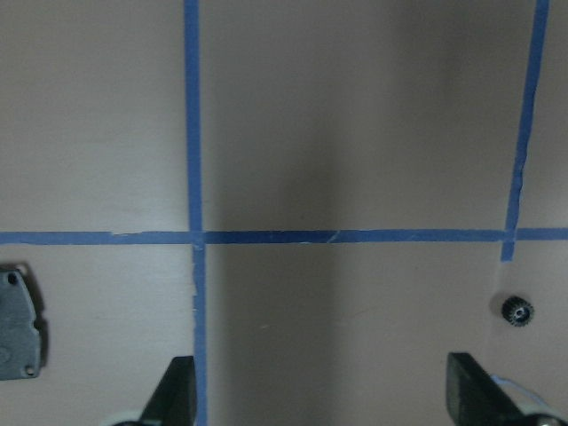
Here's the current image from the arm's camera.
Compared to 0.05 m, is the gear at (517, 311) wider?
A) No
B) Yes
A) No
Estimate the distance between the camera and the gear at (517, 311).
A) 1.06 m
B) 0.49 m
C) 0.33 m
D) 0.72 m
C) 0.33 m
